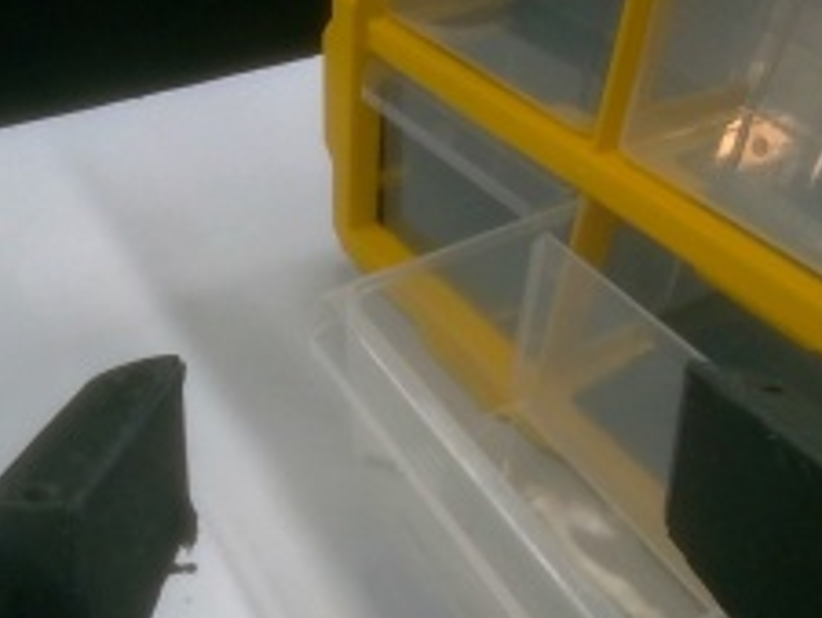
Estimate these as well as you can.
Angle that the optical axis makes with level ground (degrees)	40
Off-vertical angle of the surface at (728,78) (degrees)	5
